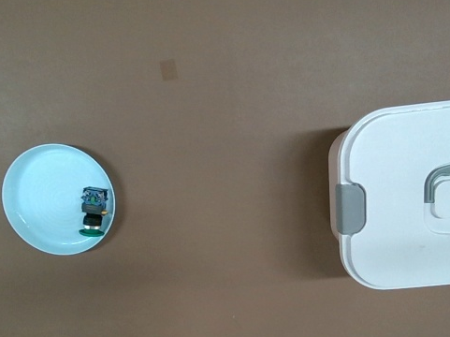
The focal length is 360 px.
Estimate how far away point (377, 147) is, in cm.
44.5
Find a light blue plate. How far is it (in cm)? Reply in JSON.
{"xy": [46, 181], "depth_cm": 60.2}
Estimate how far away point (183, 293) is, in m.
0.651
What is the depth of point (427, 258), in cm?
47.9
